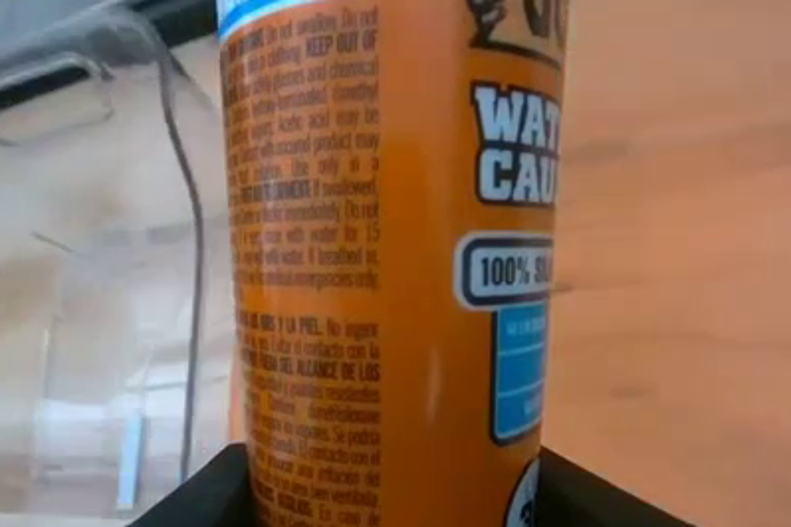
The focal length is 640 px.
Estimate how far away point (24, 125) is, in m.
0.341
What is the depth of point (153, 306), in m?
0.276
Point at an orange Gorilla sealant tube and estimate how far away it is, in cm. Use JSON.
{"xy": [391, 92], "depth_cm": 6.9}
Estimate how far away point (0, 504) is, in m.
0.297
